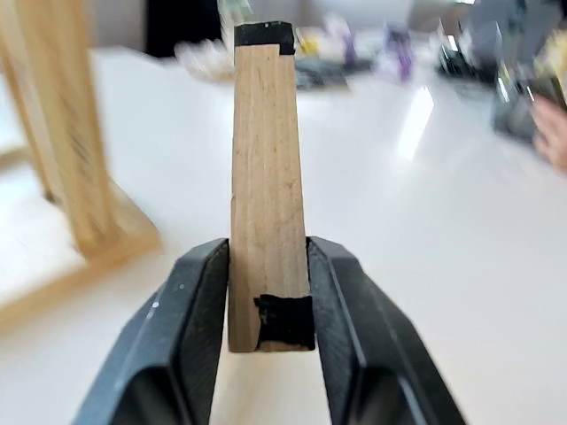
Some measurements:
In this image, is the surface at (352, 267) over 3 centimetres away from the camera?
yes
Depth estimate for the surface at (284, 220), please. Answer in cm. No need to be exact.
Close to 10 centimetres.
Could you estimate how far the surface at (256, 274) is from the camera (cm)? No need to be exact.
9 centimetres or so.
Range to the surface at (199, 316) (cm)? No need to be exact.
I'd say 6 centimetres.
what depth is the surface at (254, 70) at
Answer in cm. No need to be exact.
The surface at (254, 70) sits about 12 centimetres away.
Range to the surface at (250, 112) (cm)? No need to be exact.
Approximately 12 centimetres.
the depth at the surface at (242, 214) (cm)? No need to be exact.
Looks like 10 centimetres.
